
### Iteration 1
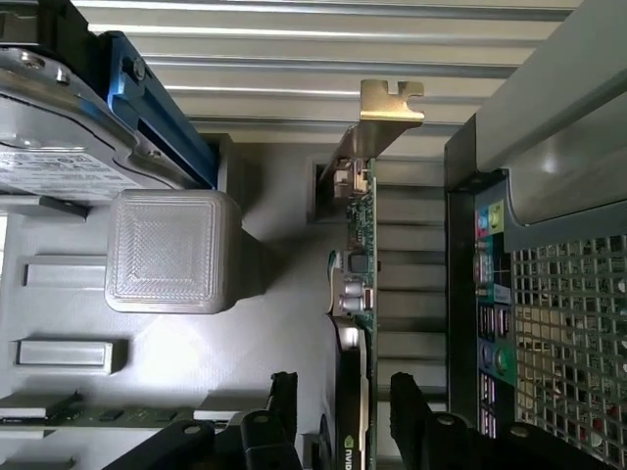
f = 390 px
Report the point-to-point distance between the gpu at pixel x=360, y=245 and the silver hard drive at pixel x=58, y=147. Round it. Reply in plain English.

Straight-line distance, the gpu at pixel x=360, y=245 to the silver hard drive at pixel x=58, y=147: 12 cm.

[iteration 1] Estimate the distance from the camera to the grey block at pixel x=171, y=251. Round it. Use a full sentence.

The depth at the grey block at pixel x=171, y=251 is 8 cm.

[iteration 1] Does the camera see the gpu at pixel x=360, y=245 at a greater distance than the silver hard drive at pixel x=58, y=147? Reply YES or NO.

YES


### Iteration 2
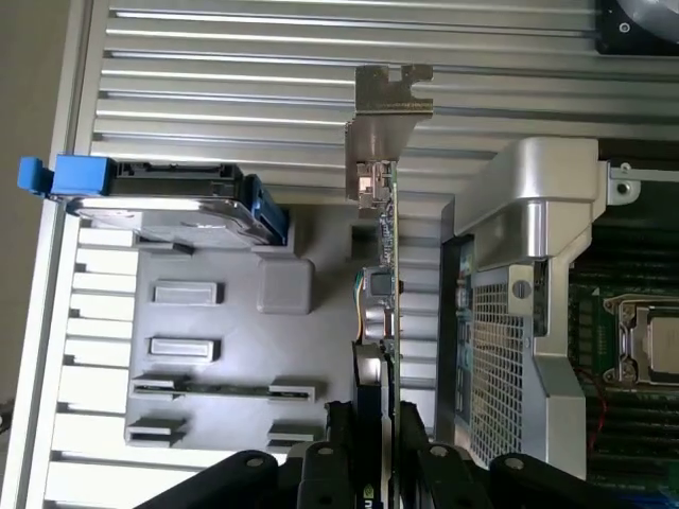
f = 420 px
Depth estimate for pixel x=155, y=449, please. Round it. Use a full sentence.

From where the picture was taken, pixel x=155, y=449 is about 35 cm away.

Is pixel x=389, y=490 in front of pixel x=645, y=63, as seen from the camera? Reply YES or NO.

YES

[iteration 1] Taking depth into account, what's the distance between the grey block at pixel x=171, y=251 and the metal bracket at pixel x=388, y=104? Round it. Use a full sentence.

Between the grey block at pixel x=171, y=251 and the metal bracket at pixel x=388, y=104, the distance is 7 cm.

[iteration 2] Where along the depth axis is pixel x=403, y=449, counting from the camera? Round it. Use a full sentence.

Measured from the camera, pixel x=403, y=449 is 12 cm away.

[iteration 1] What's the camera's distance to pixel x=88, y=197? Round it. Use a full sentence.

Pixel x=88, y=197 lies at roughly 20 cm from the camera.

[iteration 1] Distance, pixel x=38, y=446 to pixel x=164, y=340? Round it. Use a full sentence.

Between pixel x=38, y=446 and pixel x=164, y=340, the distance is 9 cm.

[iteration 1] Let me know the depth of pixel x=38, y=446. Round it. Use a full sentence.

The camera sees pixel x=38, y=446 at a depth of 22 cm.

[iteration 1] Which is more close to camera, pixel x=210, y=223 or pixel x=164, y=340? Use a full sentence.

Looking at pixel x=210, y=223 and pixel x=164, y=340, the camera sits closer to pixel x=210, y=223.

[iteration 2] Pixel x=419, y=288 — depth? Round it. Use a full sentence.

From the lens, pixel x=419, y=288 is about 36 cm away.

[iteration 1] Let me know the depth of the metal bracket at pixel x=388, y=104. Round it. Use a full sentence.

The camera is separated from the metal bracket at pixel x=388, y=104 by 11 cm.

